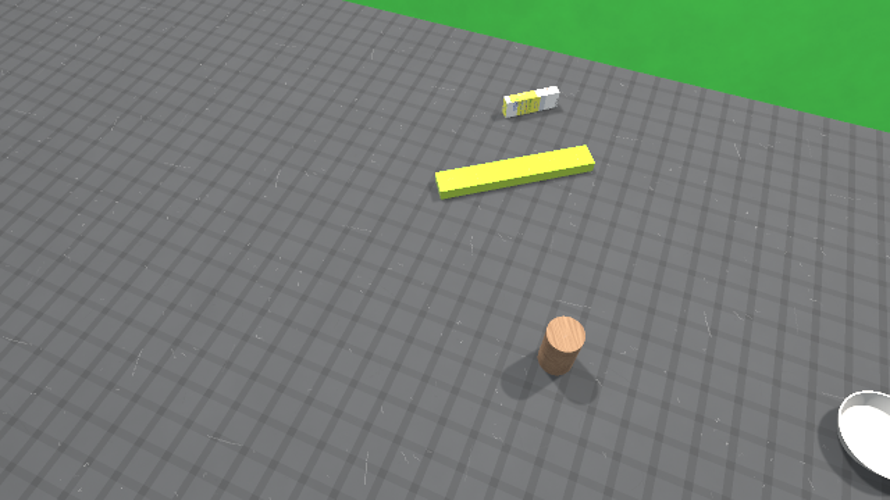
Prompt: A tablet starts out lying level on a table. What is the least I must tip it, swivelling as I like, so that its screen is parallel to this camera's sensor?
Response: 33°

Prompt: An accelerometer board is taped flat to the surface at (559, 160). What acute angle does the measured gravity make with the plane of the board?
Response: 90°

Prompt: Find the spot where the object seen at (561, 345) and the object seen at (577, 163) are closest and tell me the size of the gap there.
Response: 172 mm

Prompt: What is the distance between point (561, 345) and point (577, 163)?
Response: 223 mm

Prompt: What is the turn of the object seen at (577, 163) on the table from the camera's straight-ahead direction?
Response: 79°

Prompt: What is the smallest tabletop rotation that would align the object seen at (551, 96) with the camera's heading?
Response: 76°

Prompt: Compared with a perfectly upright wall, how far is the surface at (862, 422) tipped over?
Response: 90°

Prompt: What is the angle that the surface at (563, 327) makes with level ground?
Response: 0°

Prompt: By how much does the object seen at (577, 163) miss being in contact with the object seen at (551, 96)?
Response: 70 mm

